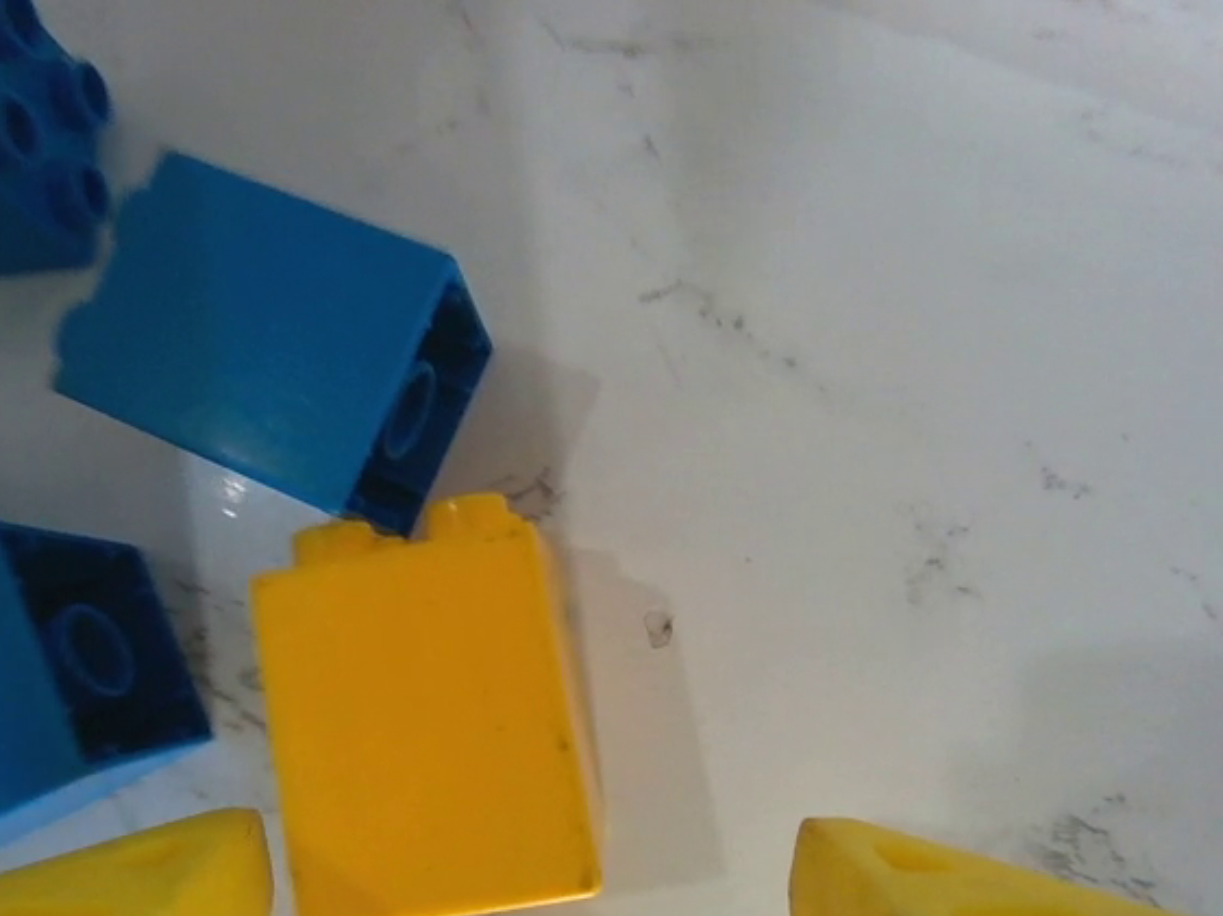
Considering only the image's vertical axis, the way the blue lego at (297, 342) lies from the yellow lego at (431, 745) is up.
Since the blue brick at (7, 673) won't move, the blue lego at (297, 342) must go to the left in the image to meet it.
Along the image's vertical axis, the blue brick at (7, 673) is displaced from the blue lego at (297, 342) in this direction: down.
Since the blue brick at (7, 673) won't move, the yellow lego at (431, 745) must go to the left in the image to meet it.
